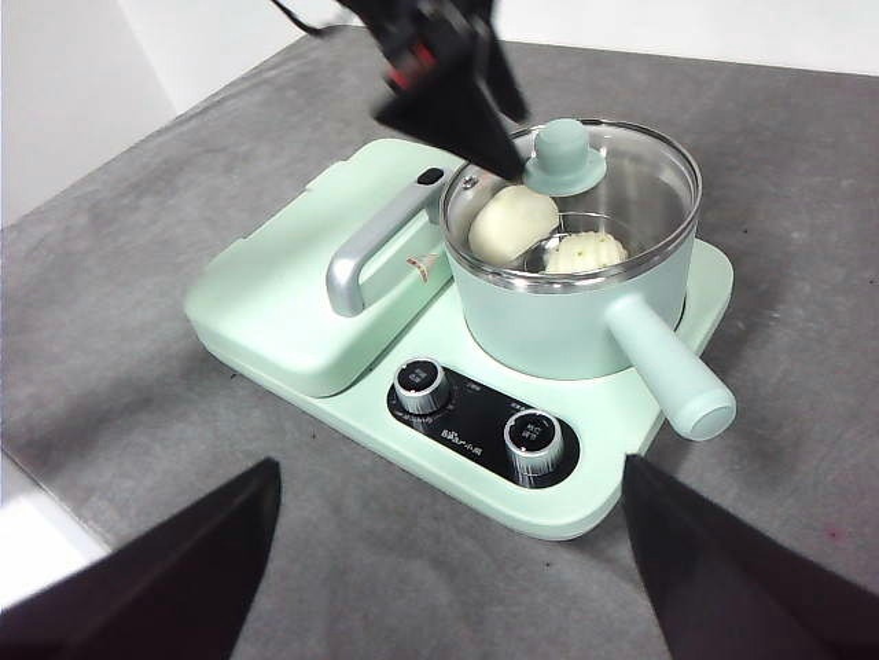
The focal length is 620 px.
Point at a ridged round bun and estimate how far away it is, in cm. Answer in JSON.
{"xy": [588, 253], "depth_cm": 37.7}
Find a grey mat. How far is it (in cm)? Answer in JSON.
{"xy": [165, 220], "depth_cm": 72.6}
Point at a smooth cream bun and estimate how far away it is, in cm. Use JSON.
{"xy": [511, 223], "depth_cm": 41.2}
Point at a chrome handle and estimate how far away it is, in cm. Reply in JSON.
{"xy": [368, 250], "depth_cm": 41.7}
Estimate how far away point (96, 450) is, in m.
0.51
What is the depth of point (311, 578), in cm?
39.7
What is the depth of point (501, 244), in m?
0.41
